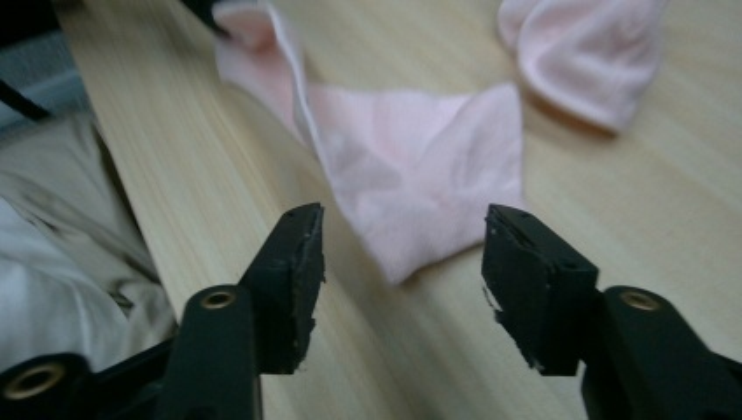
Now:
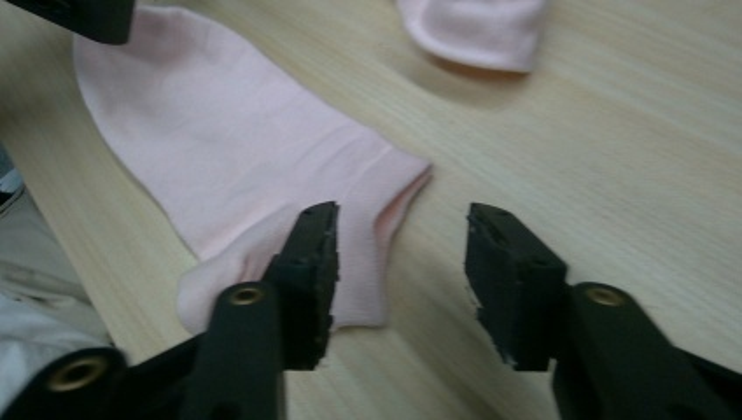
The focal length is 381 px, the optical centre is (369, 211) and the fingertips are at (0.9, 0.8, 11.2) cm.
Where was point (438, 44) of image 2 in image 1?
[549, 87]
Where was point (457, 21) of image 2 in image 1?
[573, 72]
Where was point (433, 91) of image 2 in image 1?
[527, 128]
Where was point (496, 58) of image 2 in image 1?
[601, 114]
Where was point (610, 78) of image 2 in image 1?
[692, 160]
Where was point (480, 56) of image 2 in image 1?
[587, 108]
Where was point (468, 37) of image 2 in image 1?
[579, 89]
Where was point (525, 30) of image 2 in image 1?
[631, 98]
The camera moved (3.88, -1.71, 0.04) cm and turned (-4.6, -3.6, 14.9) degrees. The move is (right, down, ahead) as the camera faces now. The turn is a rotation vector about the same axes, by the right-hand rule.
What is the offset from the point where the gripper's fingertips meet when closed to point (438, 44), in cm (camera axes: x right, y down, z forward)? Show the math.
In image 1: (549, 87)
Lens distortion: small
Corrected for the turn = (549, 87) rotated by (4.6, 3.6, -14.9) degrees = (541, -1)
Parallax in x = 541 − 438 = 103 px
Pixels from centre = 541 − 369 = 172 px
Depth = (focal length × move right − pixels from centre × move ahead) / parallax = (381 × 3.88 − 172 × 0.04) / 103 = (1478.28 − 6.88) / 103 = 1471.4 / 103 = 14.3 cm
Right of the camera = (x − centre x) × depth / focal length = (438 − 369) × 14.3 / 381 = 2.6 cm
Down from the camera = (y − centre y) × depth / focal length = (44 − 211) × 14.3 / 381 = -6.3 cm
From the fingertips = (right, down, depth) − fingertips = (2.6, -6.3, 14.3) − (0.9, 0.8, 11.2) = (1.7, -7.1, 3.1) cm
Would the fingertips close on that exact spot? no
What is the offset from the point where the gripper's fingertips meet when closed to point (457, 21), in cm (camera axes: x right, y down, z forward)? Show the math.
In image 1: (573, 72)
Lens distortion: small
Corrected for the turn = (573, 72) rotated by (4.6, 3.6, -14.9) degrees = (563, -24)
Parallax in x = 563 − 457 = 106 px
Pixels from centre = 563 − 369 = 194 px
Depth = (focal length × move right − pixels from centre × move ahead) / parallax = (381 × 3.88 − 194 × 0.04) / 106 = (1478.28 − 7.76) / 106 = 1470.52 / 106 = 13.9 cm
Right of the camera = (x − centre x) × depth / focal length = (457 − 369) × 13.9 / 381 = 3.2 cm
Down from the camera = (y − centre y) × depth / focal length = (21 − 211) × 13.9 / 381 = -6.9 cm
From the fingertips = (right, down, depth) − fingertips = (3.2, -6.9, 13.9) − (0.9, 0.8, 11.2) = (2.3, -7.7, 2.7) cm
Would the fingertips close on that exact spot? no
